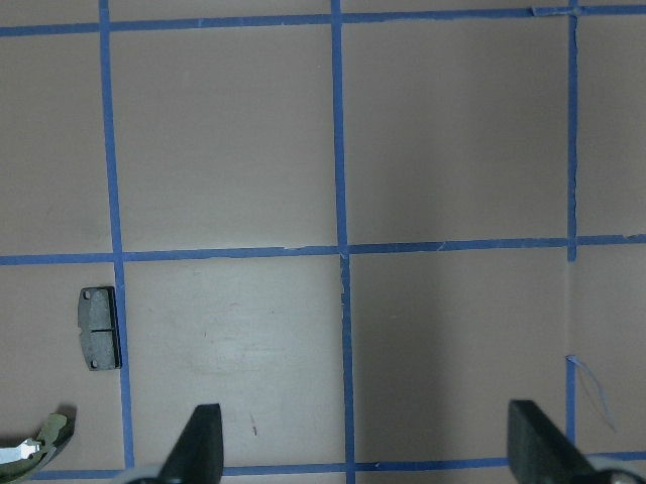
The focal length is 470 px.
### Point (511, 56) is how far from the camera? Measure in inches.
Depth: 19.1 in.

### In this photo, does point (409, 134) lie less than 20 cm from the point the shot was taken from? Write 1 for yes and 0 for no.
0

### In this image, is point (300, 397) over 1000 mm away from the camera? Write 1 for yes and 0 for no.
0

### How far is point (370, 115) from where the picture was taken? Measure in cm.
Looks like 48.8 cm.

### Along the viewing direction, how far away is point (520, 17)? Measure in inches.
19.0 in or so.

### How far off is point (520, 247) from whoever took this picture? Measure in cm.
Roughly 49.7 cm.

